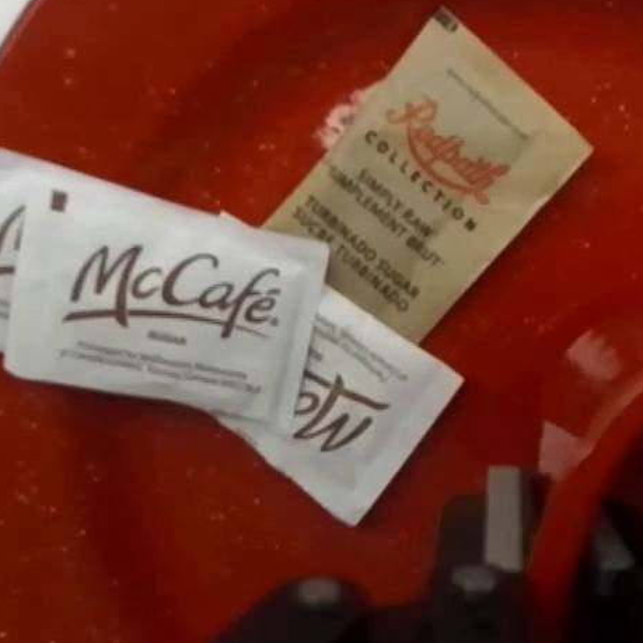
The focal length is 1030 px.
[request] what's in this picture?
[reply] a few white mccafé sugar packets and a tan redpath turbinado sugar packet lie on a shiny red surface, with part of a dark gripper at the bottom right.
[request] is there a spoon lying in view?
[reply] no, there isn't
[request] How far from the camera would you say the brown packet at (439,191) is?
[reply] 217 millimeters
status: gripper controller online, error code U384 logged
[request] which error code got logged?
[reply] it's U384
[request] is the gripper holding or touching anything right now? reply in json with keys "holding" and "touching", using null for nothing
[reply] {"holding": null, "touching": null}
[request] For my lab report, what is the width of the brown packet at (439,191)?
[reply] 57 millimeters
